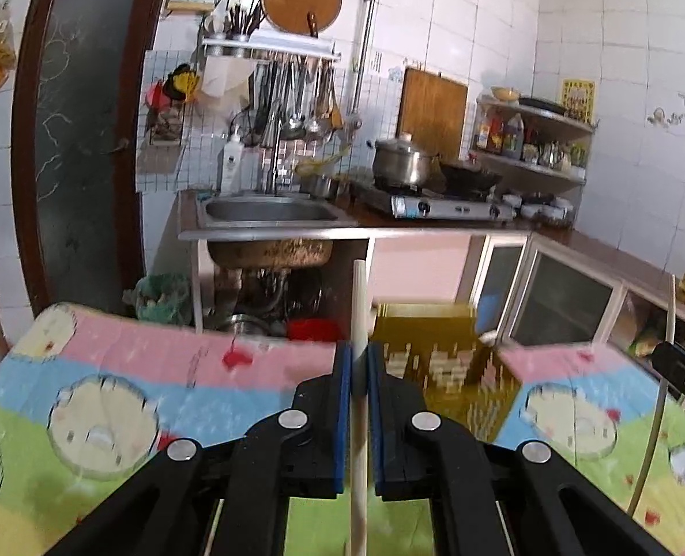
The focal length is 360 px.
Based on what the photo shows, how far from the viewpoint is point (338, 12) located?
1.284 m

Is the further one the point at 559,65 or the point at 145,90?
the point at 559,65

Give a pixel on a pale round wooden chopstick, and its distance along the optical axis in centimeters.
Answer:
(358, 445), 10.7 centimeters

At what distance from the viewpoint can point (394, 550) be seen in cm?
24.0

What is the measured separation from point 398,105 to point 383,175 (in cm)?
52.3

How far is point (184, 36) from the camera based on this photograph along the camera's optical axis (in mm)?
1094

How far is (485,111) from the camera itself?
72.12 inches

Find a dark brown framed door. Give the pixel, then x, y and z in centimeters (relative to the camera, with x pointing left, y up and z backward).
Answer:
(82, 128), at (108.9, 59.9, -108.6)

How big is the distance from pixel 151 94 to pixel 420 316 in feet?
4.522

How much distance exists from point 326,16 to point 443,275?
50.51 inches

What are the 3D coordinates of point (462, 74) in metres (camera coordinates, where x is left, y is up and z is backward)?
(-0.673, 1.154, -1.699)

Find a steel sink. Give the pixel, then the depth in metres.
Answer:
[272, 212], 1.218 metres

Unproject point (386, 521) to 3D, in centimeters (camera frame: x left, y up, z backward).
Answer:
(-3.7, -22.3, -26.9)

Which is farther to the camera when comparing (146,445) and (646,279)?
(646,279)

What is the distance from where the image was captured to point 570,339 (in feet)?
4.636

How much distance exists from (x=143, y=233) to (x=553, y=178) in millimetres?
2288

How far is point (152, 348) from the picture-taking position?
436 mm

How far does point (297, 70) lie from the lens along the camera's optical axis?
131.3cm

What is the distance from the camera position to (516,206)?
1.926m

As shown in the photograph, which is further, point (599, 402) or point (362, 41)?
point (362, 41)
